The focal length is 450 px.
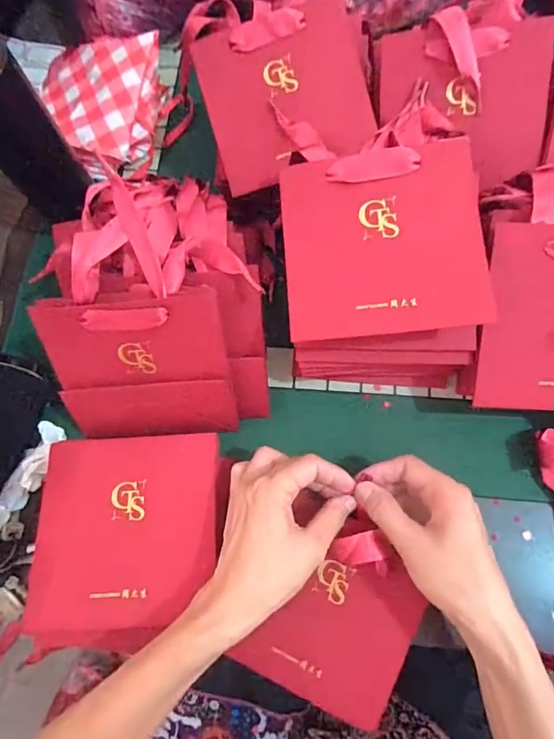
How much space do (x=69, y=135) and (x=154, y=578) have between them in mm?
447

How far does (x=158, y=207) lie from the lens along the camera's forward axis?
35.8 centimetres

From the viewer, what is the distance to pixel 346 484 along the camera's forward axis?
1.103 feet

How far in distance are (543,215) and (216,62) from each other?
30.3 cm

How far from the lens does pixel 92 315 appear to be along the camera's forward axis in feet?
1.09

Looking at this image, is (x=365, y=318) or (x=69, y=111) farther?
(x=69, y=111)

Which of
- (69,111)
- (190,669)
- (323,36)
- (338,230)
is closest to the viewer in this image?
(190,669)

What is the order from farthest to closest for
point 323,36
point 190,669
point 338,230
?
point 323,36 > point 338,230 > point 190,669

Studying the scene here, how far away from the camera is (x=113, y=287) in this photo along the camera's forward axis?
0.34 m

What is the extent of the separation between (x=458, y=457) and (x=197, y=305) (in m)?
0.26

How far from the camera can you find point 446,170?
324mm

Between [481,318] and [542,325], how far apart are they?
0.06 meters

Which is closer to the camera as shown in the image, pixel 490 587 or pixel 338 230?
pixel 490 587

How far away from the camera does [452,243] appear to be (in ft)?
1.04

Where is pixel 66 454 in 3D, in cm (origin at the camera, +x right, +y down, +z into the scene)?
(-17.2, 7.0, 36.6)

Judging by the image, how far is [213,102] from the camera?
399mm

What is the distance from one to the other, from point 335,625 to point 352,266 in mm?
274

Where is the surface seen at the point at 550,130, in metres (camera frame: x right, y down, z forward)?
(0.236, -0.206, 0.386)

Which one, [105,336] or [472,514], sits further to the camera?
[105,336]

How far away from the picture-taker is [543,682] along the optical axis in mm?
270

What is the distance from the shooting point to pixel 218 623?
27.6cm

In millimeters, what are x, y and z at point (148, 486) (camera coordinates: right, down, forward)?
(-104, 94, 360)

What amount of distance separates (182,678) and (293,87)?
46.3 centimetres
